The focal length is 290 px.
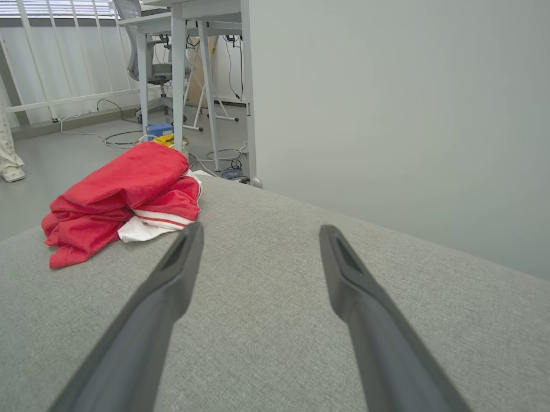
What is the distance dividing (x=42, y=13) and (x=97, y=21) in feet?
1.47

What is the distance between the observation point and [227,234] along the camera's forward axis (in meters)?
0.37

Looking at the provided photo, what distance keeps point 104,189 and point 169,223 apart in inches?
3.57

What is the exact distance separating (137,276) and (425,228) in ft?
1.73

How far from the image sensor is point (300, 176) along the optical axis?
2.437 feet

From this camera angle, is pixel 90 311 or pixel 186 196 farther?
pixel 186 196

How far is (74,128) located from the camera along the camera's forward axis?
2.72 m

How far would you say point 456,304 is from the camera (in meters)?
0.27

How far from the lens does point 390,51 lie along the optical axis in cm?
50.6

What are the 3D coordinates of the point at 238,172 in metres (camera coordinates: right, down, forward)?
(-0.197, -0.182, 1.549)

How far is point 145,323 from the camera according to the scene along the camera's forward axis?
0.07 meters

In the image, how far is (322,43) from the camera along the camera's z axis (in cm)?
57.3

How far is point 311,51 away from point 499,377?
589 mm

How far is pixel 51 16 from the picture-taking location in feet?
7.23

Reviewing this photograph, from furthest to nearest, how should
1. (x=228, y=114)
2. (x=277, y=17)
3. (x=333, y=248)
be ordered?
1. (x=228, y=114)
2. (x=277, y=17)
3. (x=333, y=248)

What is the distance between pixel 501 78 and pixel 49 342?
0.64 meters

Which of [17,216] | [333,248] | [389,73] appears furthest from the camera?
[17,216]

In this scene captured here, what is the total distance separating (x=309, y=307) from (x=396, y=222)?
0.42m

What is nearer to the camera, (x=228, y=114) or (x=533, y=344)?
(x=533, y=344)

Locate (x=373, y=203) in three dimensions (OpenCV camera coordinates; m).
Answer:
(0.211, -0.006, 0.639)

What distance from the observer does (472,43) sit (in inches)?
17.11

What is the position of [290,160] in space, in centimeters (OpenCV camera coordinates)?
(4.0, -11.5, 74.1)

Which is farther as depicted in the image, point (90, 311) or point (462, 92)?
point (462, 92)
